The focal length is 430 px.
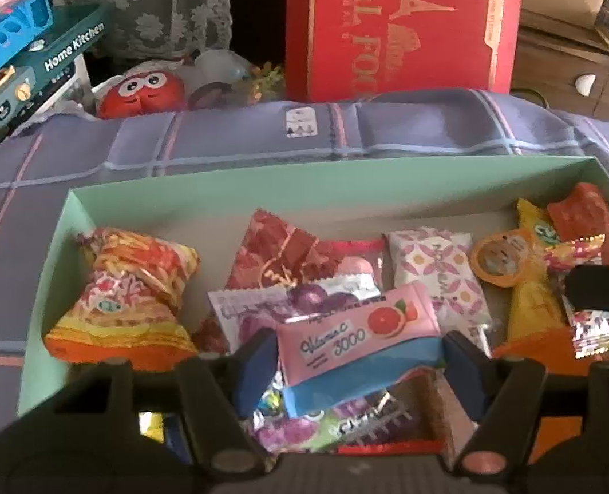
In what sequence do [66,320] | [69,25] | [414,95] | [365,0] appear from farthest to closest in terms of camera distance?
[69,25] > [365,0] > [414,95] > [66,320]

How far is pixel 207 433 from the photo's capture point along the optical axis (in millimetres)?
70

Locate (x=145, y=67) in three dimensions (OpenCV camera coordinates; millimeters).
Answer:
(-319, -342, 736)

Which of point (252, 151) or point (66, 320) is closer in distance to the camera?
point (66, 320)

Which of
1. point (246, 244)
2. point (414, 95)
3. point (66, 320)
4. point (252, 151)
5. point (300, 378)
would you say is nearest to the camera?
point (300, 378)

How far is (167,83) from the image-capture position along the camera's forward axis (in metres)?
0.69

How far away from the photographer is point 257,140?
1.174ft

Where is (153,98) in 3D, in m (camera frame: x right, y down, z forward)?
(-0.265, -0.250, 0.669)

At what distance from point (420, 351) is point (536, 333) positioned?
12.3cm

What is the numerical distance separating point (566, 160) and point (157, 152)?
1.083 ft

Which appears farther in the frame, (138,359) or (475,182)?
(475,182)

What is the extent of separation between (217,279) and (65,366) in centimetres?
11.0

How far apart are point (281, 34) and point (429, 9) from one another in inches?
14.28

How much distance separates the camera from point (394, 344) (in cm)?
14.5

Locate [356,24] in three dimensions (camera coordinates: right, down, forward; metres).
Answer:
(0.064, -0.304, 0.521)

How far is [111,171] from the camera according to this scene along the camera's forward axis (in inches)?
13.00

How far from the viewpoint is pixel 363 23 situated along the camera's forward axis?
52.0 cm

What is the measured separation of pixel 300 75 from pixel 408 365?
1.710ft

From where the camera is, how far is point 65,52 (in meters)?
0.66

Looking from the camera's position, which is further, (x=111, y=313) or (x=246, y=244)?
(x=246, y=244)

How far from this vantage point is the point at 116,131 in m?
0.37

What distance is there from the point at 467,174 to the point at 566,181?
0.09 metres

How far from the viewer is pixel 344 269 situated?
0.737 ft
